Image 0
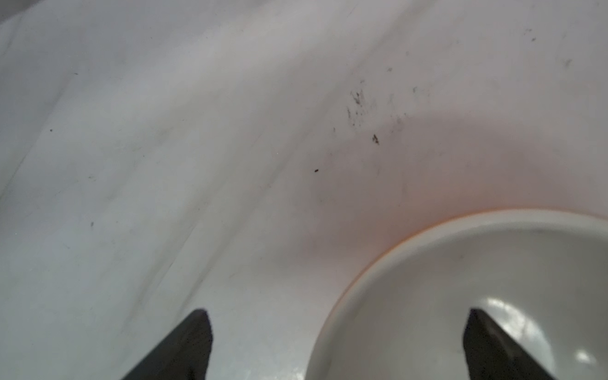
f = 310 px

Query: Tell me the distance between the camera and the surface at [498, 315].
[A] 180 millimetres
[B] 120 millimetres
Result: B
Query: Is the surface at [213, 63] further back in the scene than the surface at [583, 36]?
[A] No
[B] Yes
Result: B
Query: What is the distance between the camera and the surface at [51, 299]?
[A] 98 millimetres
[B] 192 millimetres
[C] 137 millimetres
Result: B
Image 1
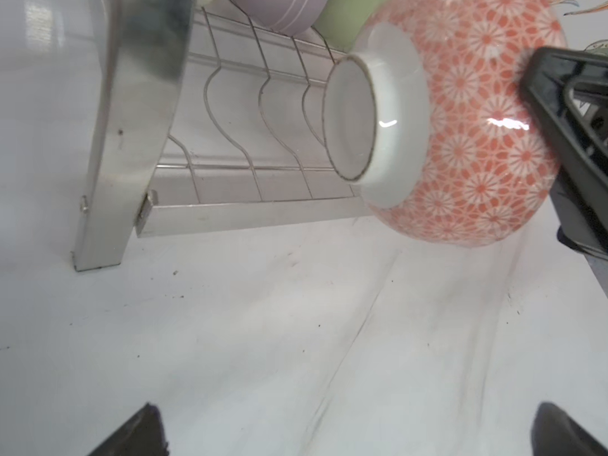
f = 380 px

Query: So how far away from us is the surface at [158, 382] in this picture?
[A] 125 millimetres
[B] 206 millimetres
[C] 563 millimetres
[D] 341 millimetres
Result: B
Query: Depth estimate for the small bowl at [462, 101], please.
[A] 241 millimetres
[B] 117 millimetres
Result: B
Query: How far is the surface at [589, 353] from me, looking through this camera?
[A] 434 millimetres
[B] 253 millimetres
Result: A
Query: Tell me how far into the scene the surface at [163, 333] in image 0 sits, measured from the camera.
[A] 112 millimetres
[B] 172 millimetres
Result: B
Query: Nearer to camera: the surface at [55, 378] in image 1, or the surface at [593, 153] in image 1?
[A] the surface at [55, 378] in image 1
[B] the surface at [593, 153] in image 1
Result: B
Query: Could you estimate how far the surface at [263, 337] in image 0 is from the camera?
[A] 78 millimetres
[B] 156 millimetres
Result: B
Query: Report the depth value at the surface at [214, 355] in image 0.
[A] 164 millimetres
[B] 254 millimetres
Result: A
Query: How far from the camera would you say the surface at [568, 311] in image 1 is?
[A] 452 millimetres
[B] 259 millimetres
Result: A
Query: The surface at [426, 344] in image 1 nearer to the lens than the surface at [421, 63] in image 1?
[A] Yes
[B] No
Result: B
